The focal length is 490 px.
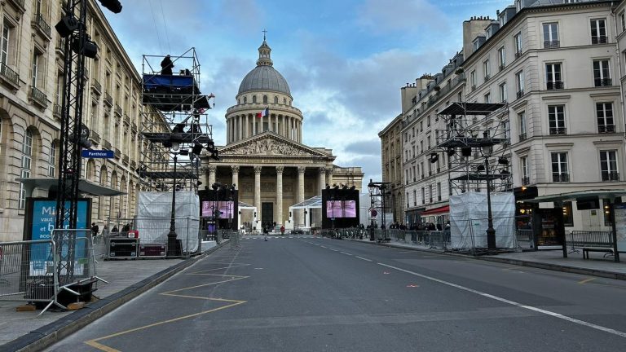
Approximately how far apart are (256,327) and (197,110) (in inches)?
926

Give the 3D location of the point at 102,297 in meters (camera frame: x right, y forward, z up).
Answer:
(-3.89, 9.09, -2.25)

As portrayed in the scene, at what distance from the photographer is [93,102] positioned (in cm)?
3216

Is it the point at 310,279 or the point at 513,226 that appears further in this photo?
the point at 513,226

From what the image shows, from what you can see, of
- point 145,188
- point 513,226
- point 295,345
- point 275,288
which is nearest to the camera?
point 295,345

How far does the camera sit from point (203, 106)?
29.0m

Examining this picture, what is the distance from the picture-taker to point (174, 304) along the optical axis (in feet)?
29.7

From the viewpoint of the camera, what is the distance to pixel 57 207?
29.5ft

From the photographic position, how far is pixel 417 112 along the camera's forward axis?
59.2 m

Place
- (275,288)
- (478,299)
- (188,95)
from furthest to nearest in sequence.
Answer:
(188,95), (275,288), (478,299)

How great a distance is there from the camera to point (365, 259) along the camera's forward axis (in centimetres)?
1912

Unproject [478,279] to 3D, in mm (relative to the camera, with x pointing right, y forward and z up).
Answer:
(4109, 12211, -2574)

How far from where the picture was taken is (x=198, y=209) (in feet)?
77.0

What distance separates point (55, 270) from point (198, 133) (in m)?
19.9

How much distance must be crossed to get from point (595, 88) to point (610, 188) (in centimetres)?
692

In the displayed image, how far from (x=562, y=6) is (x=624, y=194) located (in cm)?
2404

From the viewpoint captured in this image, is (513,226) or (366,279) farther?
(513,226)

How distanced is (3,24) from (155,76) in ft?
26.8

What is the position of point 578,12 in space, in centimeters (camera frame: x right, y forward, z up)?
(1848, 3434, 1139)

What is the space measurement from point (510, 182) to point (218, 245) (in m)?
18.9

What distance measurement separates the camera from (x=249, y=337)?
6164mm

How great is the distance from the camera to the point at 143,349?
5.71 metres

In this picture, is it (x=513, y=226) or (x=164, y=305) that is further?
(x=513, y=226)
